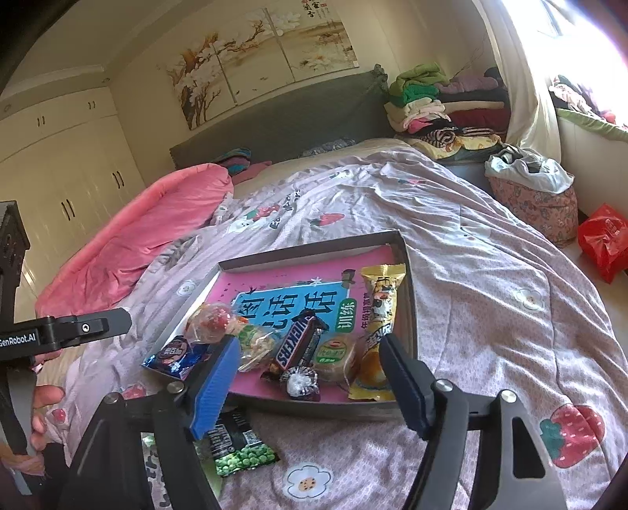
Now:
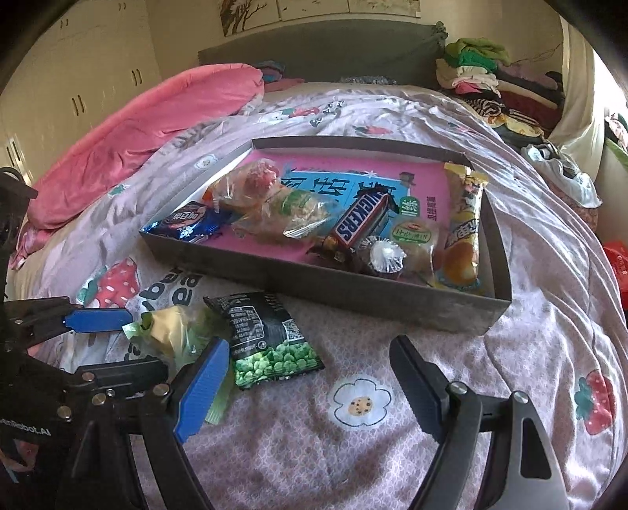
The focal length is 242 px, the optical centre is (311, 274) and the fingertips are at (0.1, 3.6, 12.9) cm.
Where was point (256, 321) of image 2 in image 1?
[225, 434]
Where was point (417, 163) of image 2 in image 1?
[359, 254]
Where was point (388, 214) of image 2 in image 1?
[316, 334]
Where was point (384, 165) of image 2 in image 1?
[330, 266]
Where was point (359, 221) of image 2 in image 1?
[292, 347]
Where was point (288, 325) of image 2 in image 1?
[248, 434]
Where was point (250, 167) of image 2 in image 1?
[208, 314]
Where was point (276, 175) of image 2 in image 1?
[230, 313]
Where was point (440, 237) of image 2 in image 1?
[358, 346]
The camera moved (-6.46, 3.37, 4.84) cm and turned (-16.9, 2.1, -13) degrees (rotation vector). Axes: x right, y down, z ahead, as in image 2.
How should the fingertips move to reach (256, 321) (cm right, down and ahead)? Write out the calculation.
Same point in image 1: (225, 434)
Lens distortion: too large to triangulate
Estimated depth ≈ 12.5 cm
Right of the camera = (x - centre x) × depth / focal length = (256 - 311) × 12.5 / 242 = -2.8 cm
Down from the camera = (y - centre y) × depth / focal length = (321 - 274) × 12.5 / 242 = 2.4 cm
From the fingertips = (right, down, depth) - fingertips = (-2.8, 2.4, 12.5) - (0.1, 3.6, 12.9) = (-2.9, -1.2, -0.4) cm
Between the fingers? maybe
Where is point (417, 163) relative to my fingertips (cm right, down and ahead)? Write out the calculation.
Same point in image 1: (359, 254)
Lens distortion: too large to triangulate
Estimated depth ≈ 25.8 cm
Right of the camera ≈ 13.3 cm
Down from the camera ≈ -13.9 cm
From the fingertips = (right, down, depth) - fingertips = (13.3, -13.9, 25.8) - (0.1, 3.6, 12.9) = (13.2, -17.5, 12.9) cm
Between the fingers? no
